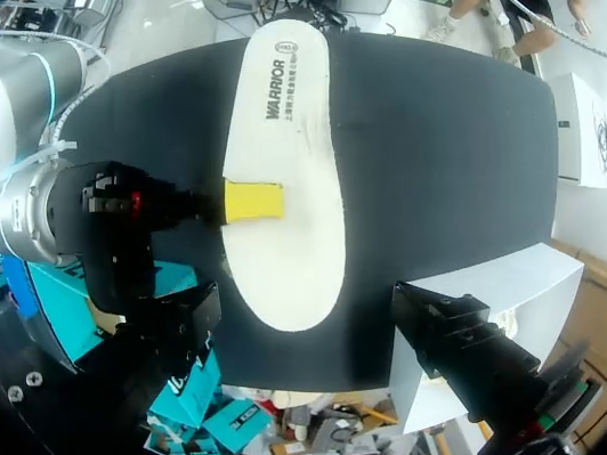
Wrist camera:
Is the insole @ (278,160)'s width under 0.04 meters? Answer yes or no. No
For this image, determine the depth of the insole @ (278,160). 15.8 centimeters
